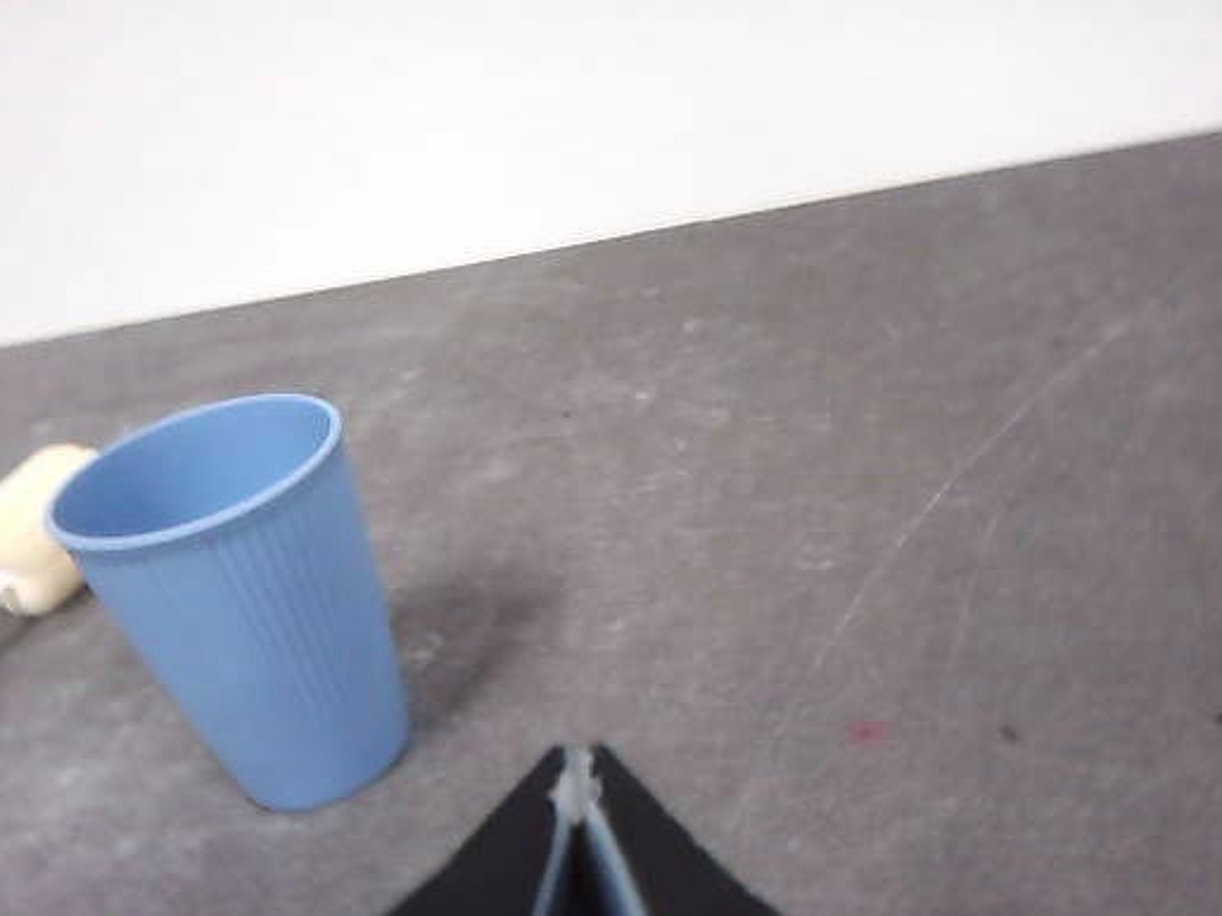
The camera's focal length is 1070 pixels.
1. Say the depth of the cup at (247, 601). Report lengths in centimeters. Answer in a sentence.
Relative to the camera, the cup at (247, 601) sits at a depth of 27.6 cm.
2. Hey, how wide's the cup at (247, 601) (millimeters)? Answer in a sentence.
The span of the cup at (247, 601) from edge to edge is 69 mm.
